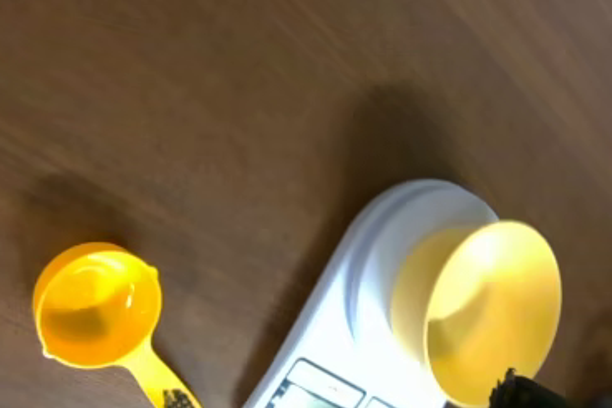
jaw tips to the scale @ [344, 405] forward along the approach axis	204 millimetres
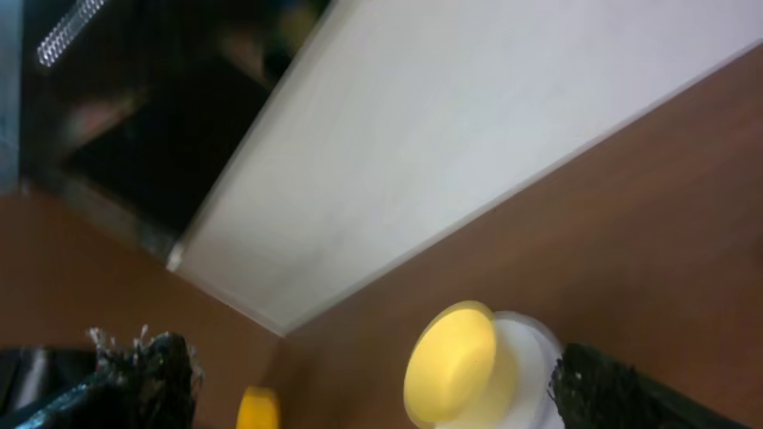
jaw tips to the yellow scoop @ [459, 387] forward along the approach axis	210 millimetres
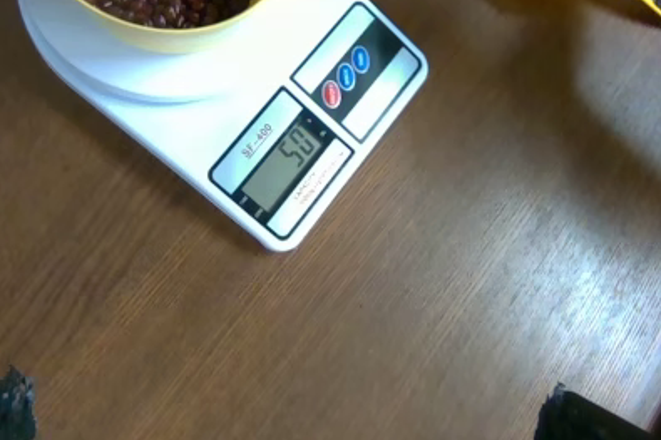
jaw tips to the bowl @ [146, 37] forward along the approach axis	183 millimetres
